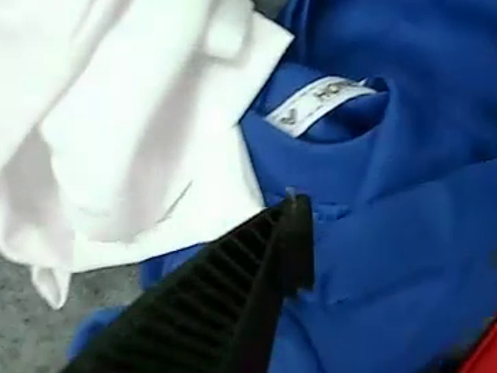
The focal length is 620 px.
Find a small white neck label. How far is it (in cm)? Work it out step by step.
Location: (321, 103)
Edges: (309, 85), (325, 114)
Apparent size = √((325 - 309)² + (114 - 85)²) = 33 px
Real size ≈ 1.0 cm
Distance = focal length × real size / apparent size = 620 × 1.0 / 33 = 18.8 cm
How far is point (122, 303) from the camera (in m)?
0.228
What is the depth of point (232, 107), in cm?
19.1
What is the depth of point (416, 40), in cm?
20.1
